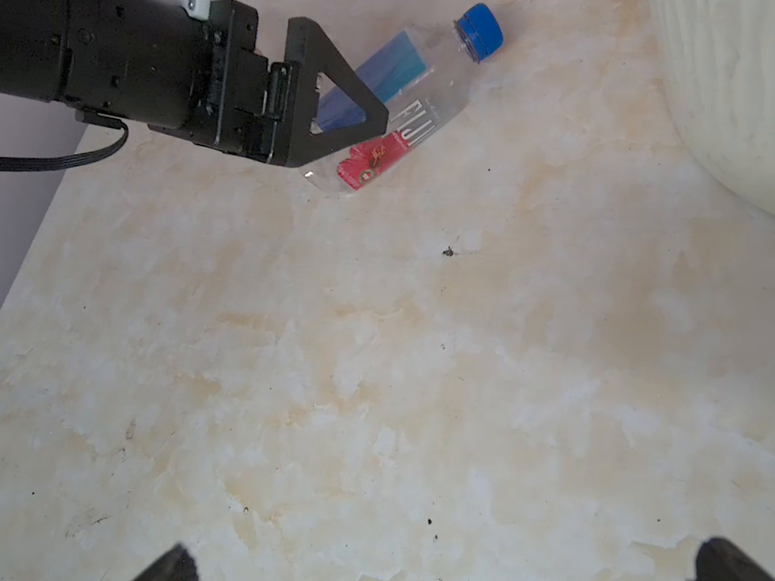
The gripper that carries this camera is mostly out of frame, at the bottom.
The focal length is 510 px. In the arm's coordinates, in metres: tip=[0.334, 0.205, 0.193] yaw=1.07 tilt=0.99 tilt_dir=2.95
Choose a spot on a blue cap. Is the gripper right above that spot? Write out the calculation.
Blue cap: at (478, 27)
Spot straight below the gripper: (611, 564)
Offset right in the image: about -0.037 m
Offset up in the image: about 0.297 m
Image right, in the arm's axes = (cos(yaw), sin(yaw)) = (cos(1.07), sin(1.07)) = (0.480, 0.877)
Image up, in the arm's axes = (-sin(yaw), cos(yaw)) = (-0.877, 0.480)
Move = offset right * image right + offset up * image up = -0.037 * (0.480, 0.877) + 0.297 * (-0.877, 0.480) = (-0.278, 0.110) m
New position = tip + move = (0.334, 0.205) + (-0.278, 0.110) = (0.056, 0.315) m
Length of the move = sqrt((-0.278)^2 + 0.110^2) = 0.299 m
Lined up (within 0.02 m)? 0.299 >= 0.02, so no
